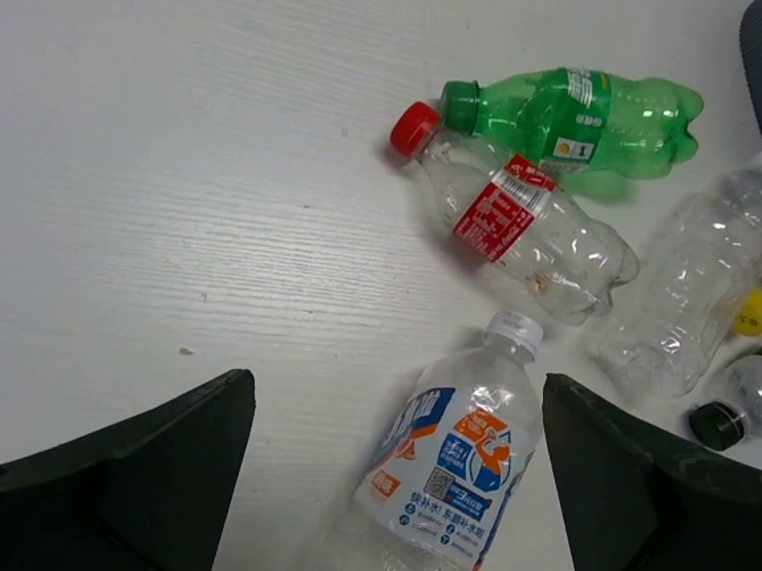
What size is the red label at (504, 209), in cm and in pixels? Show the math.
Actual size ≈ 5.8 cm
Edges: (473, 249), (537, 168)
Size in the image = √((537 - 473)² + (249 - 168)²) = 103 px
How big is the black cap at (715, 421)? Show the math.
Actual size ≈ 3.2 cm
Edges: (706, 403), (728, 447)
Size in the image = √((728 - 706)² + (447 - 403)²) = 49 px
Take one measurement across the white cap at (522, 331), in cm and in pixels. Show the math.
Actual size ≈ 2.9 cm
Edges: (494, 317), (541, 341)
Size in the image = √((541 - 494)² + (341 - 317)²) = 53 px
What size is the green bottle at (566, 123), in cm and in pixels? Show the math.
Actual size ≈ 15.8 cm
Edges: (441, 110), (693, 138)
Size in the image = √((693 - 441)² + (138 - 110)²) = 254 px
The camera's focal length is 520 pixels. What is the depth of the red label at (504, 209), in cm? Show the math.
Distance = focal length · actual size / size in the image = 520 · 5.8 / 103 = 29.3 cm
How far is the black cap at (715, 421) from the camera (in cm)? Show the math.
Distance = focal length · actual size / size in the image = 520 · 3.2 / 49 = 34.0 cm
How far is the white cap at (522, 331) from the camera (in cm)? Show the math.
Distance = focal length · actual size / size in the image = 520 · 2.9 / 53 = 28.5 cm
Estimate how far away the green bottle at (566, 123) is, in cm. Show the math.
Distance = focal length · actual size / size in the image = 520 · 15.8 / 254 = 32.3 cm
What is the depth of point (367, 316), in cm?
29.8
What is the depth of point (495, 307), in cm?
32.9
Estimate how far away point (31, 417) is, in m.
0.24
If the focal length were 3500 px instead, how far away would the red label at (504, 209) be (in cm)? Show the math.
Distance = focal length · actual size / size in the image = 3500 · 5.8 / 103 = 197.1 cm
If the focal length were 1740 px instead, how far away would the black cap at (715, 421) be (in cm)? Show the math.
Distance = focal length · actual size / size in the image = 1740 · 3.2 / 49 = 113.6 cm
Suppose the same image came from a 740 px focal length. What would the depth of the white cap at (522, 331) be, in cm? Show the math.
Distance = focal length · actual size / size in the image = 740 · 2.9 / 53 = 40.5 cm
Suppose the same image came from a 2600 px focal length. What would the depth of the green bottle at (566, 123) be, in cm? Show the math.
Distance = focal length · actual size / size in the image = 2600 · 15.8 / 254 = 161.7 cm
